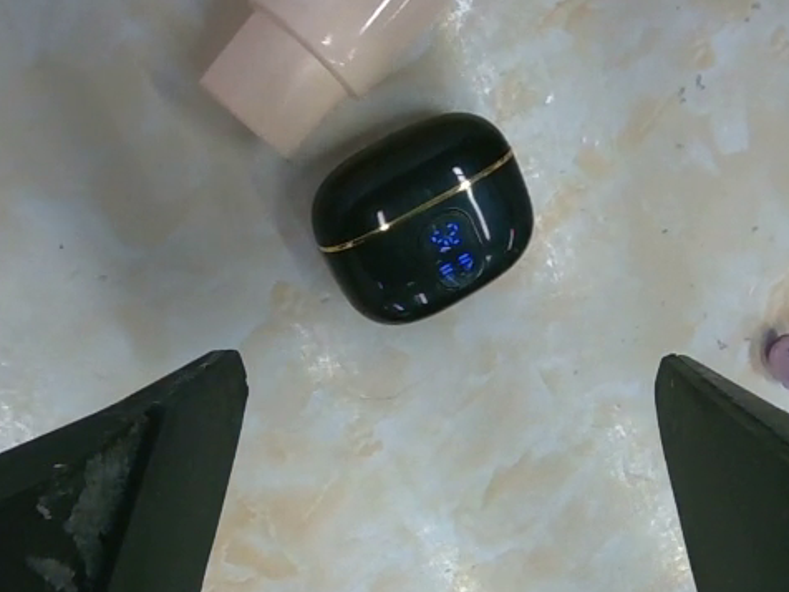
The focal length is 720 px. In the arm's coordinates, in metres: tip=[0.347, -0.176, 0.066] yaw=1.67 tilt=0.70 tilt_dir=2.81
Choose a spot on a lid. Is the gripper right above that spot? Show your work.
Lid: at (269, 78)
Spot straight below the gripper: (401, 331)
Error right in the image ≈ -0.030 m
Error up in the image ≈ 0.059 m
Image right, in the arm's axes = (cos(yaw), sin(yaw)) = (cos(1.67), sin(1.67)) = (-0.099, 0.995)
Image up, in the arm's axes = (-sin(yaw), cos(yaw)) = (-0.995, -0.099)
Move = error right × image right + error up × image up = -0.030 × (-0.099, 0.995) + 0.059 × (-0.995, -0.099) = (-0.056, -0.036) m
Target = tip + move = (0.347, -0.176) + (-0.056, -0.036) = (0.291, -0.212) m
Distance to move = √((-0.056)² + (-0.036)²) = 0.067 m
Lined up (within 0.02 m)? 0.067 ≥ 0.02, so no
